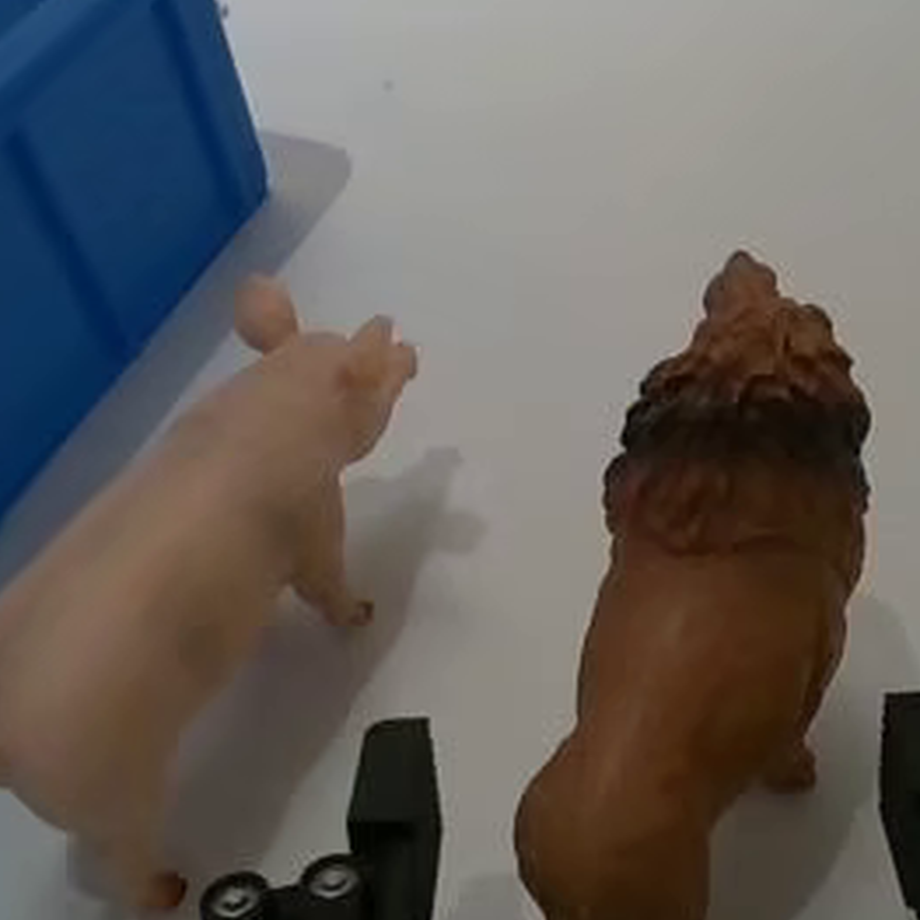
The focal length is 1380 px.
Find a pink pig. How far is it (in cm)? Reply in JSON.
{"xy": [169, 613], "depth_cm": 17.9}
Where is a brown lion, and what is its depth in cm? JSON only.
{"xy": [718, 575], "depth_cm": 16.8}
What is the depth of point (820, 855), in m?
0.195
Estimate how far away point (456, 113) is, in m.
0.332
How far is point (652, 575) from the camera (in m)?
0.169
